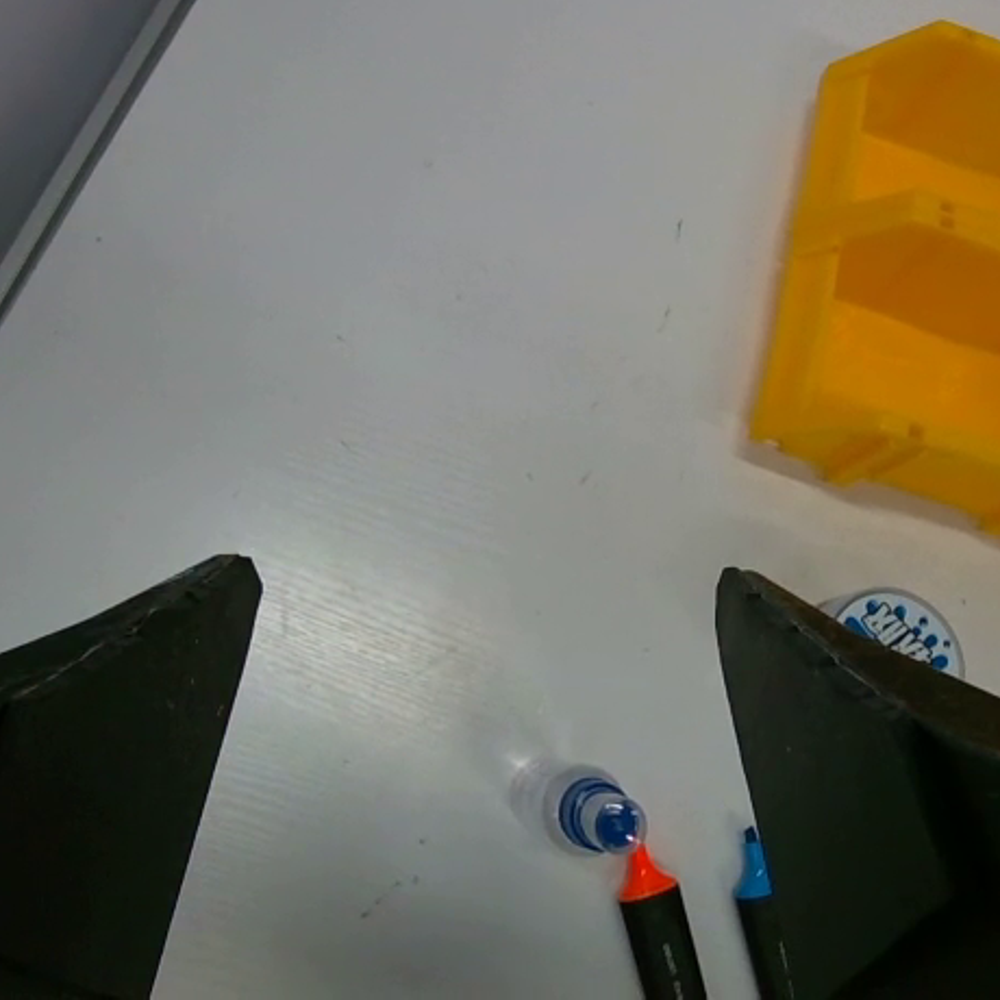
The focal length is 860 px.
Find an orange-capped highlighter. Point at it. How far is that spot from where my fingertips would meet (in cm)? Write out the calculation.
Where the fingertips would meet: at (480, 582), depth ≈ 14.9 cm
Orange-capped highlighter: at (653, 903), depth ≈ 36.1 cm
Forward = object depth - fingertip depth = 36.1 - 14.9 = 21.2 cm
Right of the fingertips ≈ 6.5 cm
Down from the fingertips ≈ 16.1 cm
Distance = √(forward² + right² + down²) = √(21.2² + 6.5² + 16.1²) = 27.4 cm
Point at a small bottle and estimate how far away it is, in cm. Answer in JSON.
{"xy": [575, 805], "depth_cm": 28.1}
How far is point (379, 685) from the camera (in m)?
0.38
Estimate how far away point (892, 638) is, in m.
0.35
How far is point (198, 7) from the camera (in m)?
0.47
